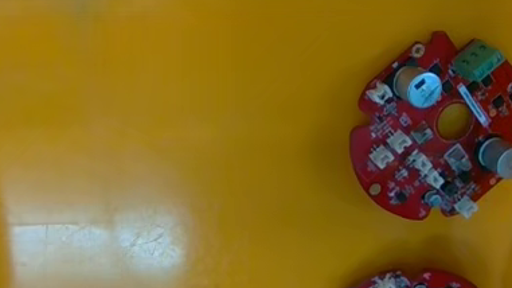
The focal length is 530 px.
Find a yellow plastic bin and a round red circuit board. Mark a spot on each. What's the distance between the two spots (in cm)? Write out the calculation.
Yellow plastic bin: pixel (141, 50), depth: about 23.9 cm
Round red circuit board: pixel (401, 155), depth: about 25.1 cm
Offset across the image: about 13.1 cm
Depth offset = 25.1 - 23.9 = 1.2 cm
Straight-line distance = sqrt(offset across the image^2 + depth offset^2) = sqrt(13.1^2 + 1.2^2) = 13.2 cm
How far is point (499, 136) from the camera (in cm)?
25.8
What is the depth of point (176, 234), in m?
0.279
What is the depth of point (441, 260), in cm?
29.5
